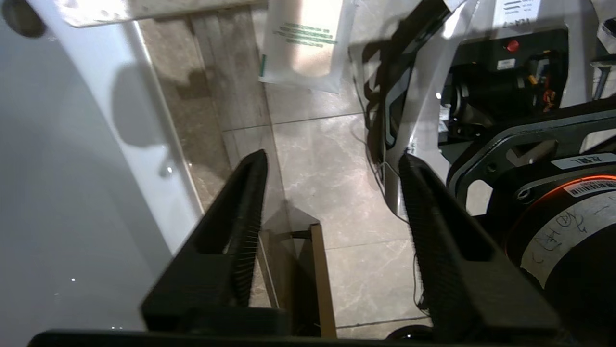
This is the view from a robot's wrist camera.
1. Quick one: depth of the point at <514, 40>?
Looks like 703 millimeters.
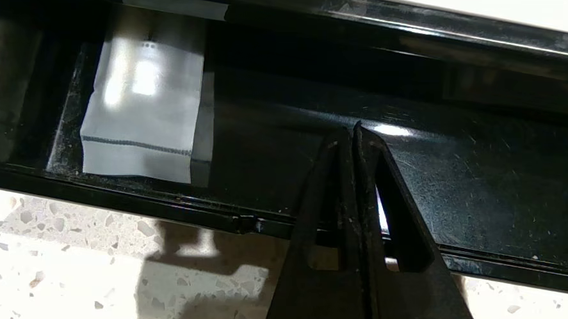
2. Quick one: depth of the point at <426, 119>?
Looks like 142 millimeters.
